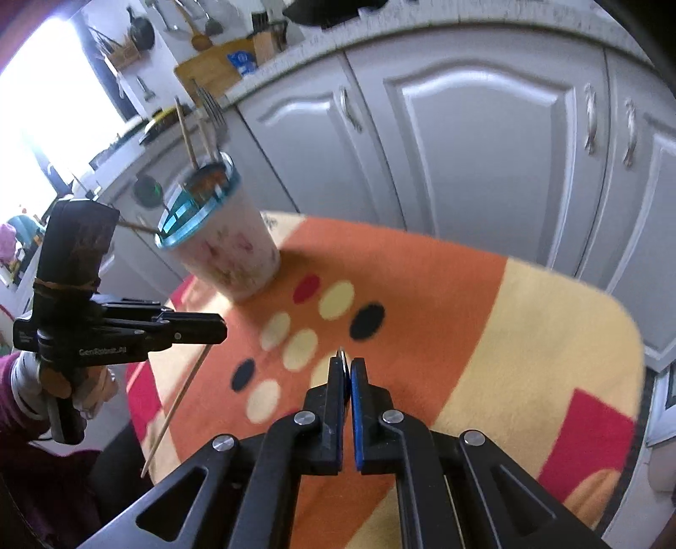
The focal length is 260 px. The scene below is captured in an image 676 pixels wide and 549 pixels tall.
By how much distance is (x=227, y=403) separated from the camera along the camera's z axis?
21.3 cm

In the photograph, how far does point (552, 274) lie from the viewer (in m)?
0.165

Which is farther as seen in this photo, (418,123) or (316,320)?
(418,123)

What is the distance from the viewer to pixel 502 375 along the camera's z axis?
14.4 cm

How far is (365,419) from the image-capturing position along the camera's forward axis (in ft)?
0.254

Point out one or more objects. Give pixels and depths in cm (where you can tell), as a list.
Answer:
- worktop (310,52)
- orange patterned cloth (423,296): 20.6 cm

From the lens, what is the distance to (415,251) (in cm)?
23.7

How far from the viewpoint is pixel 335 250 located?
28.2 centimetres

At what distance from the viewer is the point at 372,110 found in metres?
0.408

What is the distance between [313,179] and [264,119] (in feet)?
0.791

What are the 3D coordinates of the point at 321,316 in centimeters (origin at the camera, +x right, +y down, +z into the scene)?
(-1.7, 1.6, 23.3)

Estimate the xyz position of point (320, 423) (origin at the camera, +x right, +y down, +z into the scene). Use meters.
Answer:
(-0.006, 0.040, 0.077)

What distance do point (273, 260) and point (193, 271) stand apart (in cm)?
9.4

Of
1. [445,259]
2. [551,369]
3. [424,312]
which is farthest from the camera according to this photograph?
[445,259]

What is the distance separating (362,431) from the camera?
7.3cm

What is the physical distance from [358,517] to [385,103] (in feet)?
1.860

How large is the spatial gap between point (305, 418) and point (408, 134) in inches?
19.88

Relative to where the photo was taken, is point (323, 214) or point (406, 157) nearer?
point (406, 157)
